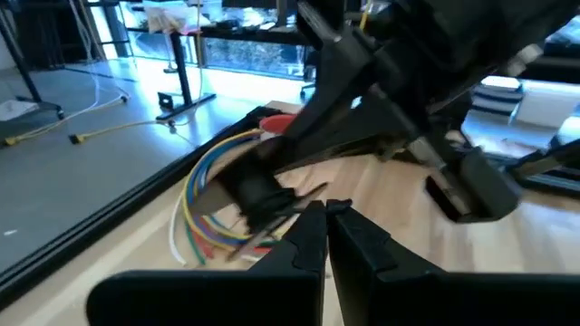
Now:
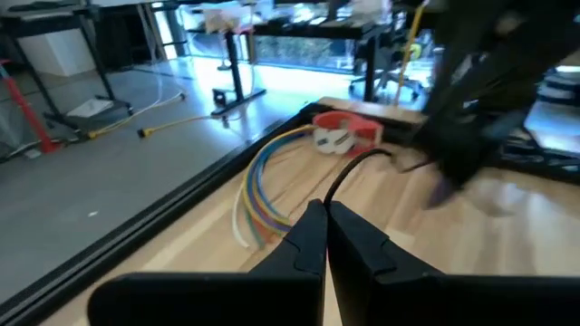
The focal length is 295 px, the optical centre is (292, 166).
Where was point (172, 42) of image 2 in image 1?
[112, 40]
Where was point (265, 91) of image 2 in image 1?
[214, 95]
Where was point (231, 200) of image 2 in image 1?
[169, 210]
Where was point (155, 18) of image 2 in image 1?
[91, 14]
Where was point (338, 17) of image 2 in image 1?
[287, 24]
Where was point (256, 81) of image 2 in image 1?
[204, 84]
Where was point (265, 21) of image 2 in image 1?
[214, 23]
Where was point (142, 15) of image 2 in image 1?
[75, 10]
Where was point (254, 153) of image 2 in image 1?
[197, 159]
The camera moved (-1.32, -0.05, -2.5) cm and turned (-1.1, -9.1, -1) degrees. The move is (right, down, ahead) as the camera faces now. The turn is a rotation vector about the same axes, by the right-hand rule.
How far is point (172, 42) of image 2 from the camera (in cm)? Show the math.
Same point in image 1: (112, 40)
Lens distortion: small
Corrected for the turn = (112, 40) rotated by (1.1, 9.1, 1) degrees = (172, 41)
Shift in y = 41 - 42 = -1 px, too small to triangulate
Estimated depth: about 456.0 cm
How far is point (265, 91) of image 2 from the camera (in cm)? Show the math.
Same point in image 1: (214, 95)
Lens distortion: small
Corrected for the turn = (214, 95) rotated by (1.1, 9.1, 1) degrees = (264, 90)
Shift in x = 264 - 265 = -1 px, too small to triangulate
Estimated depth: about 346.7 cm
